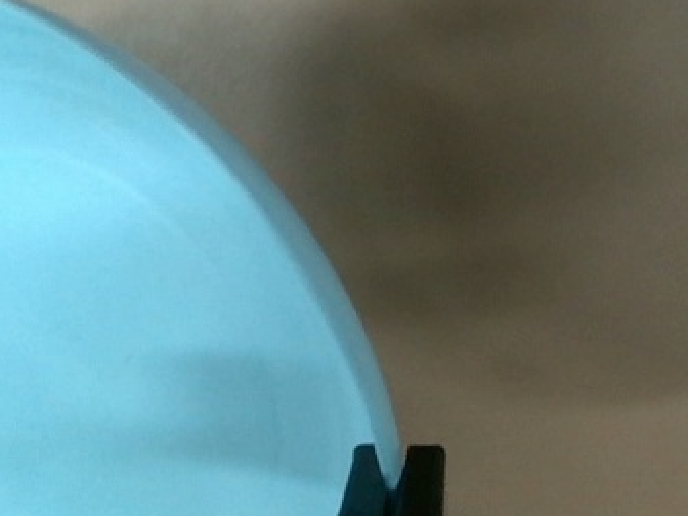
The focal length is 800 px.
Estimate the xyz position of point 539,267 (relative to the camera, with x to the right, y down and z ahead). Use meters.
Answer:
(0.077, 0.004, 0.308)

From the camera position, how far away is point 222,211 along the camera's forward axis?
17.0 cm

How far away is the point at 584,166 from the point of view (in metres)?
0.285

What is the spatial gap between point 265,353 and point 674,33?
17.7cm

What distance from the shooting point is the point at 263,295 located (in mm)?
176

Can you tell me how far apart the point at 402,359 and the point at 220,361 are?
0.551 ft

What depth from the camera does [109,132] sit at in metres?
0.174

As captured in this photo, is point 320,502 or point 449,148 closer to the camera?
point 320,502

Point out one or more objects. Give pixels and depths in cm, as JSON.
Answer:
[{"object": "blue plate", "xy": [39, 316], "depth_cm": 21.0}]

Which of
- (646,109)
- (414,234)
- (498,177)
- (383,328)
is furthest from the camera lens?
(383,328)

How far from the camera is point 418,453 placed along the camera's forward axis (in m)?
0.157

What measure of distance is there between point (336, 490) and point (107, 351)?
0.218 feet

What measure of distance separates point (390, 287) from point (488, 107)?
0.294ft

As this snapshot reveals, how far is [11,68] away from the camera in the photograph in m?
0.176

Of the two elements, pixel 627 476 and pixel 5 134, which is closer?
pixel 5 134

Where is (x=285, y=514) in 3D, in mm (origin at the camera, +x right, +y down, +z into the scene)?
(-13, 61, 198)

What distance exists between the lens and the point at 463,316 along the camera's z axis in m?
0.329

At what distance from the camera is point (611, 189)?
0.935 ft
